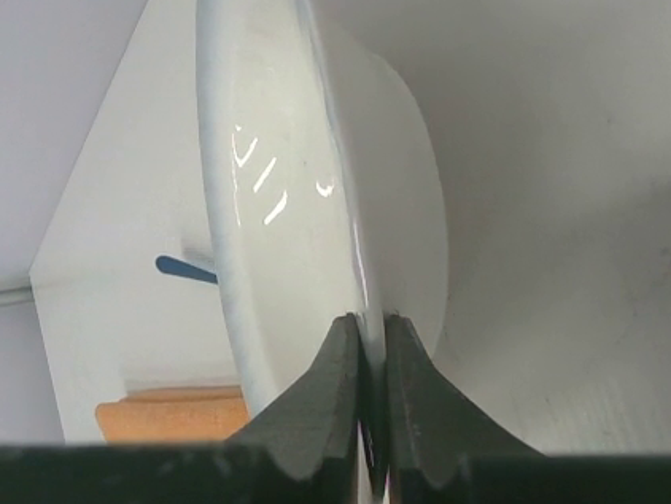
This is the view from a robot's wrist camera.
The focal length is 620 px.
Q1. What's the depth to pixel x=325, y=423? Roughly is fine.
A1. About 8 cm.

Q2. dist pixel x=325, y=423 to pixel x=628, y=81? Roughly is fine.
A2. About 12 cm.

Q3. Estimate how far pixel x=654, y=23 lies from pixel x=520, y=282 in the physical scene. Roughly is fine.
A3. About 8 cm.

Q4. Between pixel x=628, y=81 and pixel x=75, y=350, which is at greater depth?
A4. Pixel x=75, y=350.

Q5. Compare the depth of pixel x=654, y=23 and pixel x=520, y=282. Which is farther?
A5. Pixel x=520, y=282.

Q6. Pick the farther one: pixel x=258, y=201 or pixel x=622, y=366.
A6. Pixel x=258, y=201.

